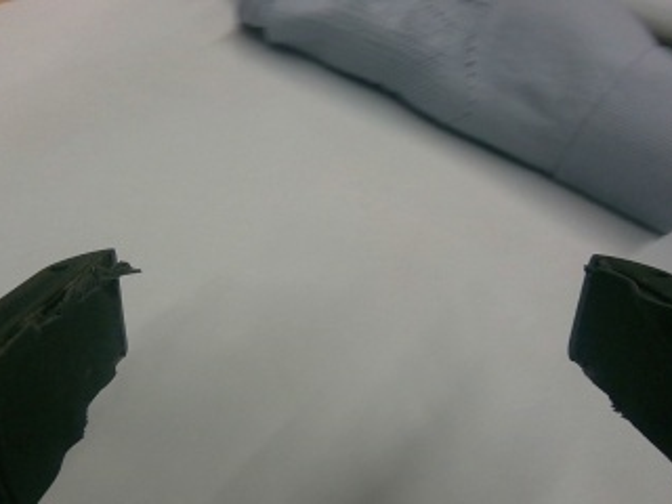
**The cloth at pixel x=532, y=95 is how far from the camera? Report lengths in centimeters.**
22.2

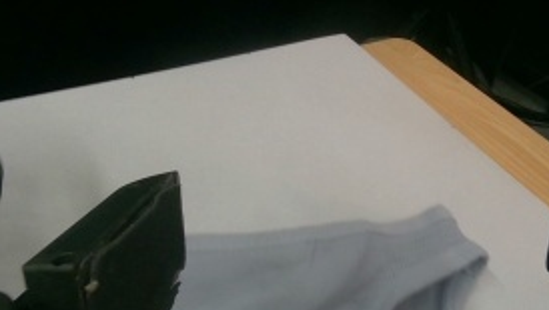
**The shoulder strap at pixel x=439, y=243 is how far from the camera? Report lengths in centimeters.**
26.0

